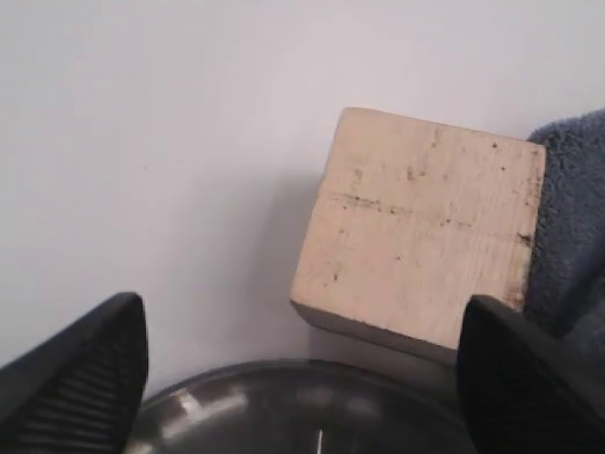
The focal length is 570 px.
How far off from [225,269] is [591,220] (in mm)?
160

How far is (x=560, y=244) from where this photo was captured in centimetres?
20.8

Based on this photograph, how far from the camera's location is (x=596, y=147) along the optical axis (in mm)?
217

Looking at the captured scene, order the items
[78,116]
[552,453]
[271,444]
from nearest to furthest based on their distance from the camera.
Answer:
1. [552,453]
2. [271,444]
3. [78,116]

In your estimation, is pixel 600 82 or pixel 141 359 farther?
pixel 600 82

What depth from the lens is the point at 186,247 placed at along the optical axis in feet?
0.930

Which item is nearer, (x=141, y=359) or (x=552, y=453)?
(x=552, y=453)

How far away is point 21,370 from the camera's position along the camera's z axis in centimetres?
8.3

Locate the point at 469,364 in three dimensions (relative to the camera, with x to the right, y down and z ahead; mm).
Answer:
(33, 27, 115)

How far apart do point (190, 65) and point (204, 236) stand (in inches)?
3.87

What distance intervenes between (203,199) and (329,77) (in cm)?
9.4

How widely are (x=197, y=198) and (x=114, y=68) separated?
0.307ft

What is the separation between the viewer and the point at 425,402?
244 millimetres

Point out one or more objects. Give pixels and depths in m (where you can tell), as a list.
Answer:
- towel (604,217): 0.214 m
- plate (308,438): 0.253 m
- cube (418,229)

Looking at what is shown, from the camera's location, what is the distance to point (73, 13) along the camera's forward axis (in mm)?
329

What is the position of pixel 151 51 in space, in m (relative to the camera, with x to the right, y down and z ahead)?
(-0.084, -0.098, 0.316)

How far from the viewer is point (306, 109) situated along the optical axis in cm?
29.9

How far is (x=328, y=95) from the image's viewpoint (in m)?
0.300
